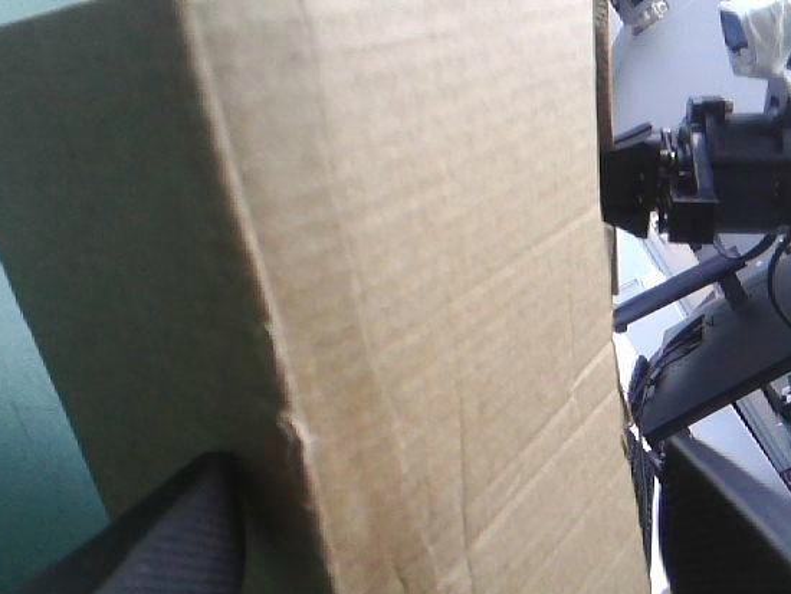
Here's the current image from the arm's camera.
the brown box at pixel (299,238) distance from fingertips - 5 centimeters
